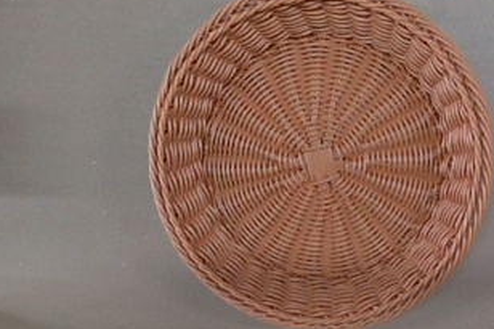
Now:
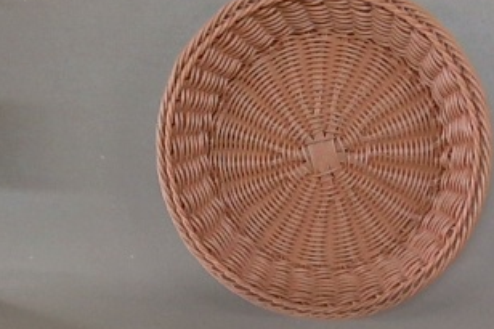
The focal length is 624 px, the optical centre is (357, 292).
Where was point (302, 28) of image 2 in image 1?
[299, 32]
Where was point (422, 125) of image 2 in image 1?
[422, 134]
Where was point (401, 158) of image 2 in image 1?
[400, 166]
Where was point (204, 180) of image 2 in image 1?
[198, 188]
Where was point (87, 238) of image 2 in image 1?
[78, 245]
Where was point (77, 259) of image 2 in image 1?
[68, 266]
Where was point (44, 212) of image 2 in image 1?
[34, 218]
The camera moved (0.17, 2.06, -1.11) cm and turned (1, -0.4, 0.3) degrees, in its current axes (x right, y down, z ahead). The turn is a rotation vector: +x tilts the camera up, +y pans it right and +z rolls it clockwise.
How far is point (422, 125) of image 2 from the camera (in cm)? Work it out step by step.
Match in image 1: (422, 134)
Lens distortion: small
Corrected for the turn = (422, 134) rotated by (-1, 0.4, -0.3) degrees = (425, 145)
Shift in y = 145 − 125 = 20 px
Pixels from centre = 145 − 292 = -147 px
Depth = (focal length × move down − pixels from centre × move ahead) / shift = (624 × 2.06 − (-147) × (-1.11)) / 20 = (1285.44 − 163.17) / 20 = 1122.27 / 20 = 56.1 cm
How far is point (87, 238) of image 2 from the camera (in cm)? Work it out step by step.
Match in image 1: (78, 245)
Lens distortion: small
Corrected for the turn = (78, 245) rotated by (-1, 0.4, -0.3) degrees = (83, 258)
Shift in y = 258 − 238 = 20 px
Pixels from centre = 258 − 292 = -34 px
Depth = (focal length × move down − pixels from centre × move ahead) / shift = (624 × 2.06 − (-34) × (-1.11)) / 20 = (1285.44 − 37.74) / 20 = 1247.7 / 20 = 62.4 cm
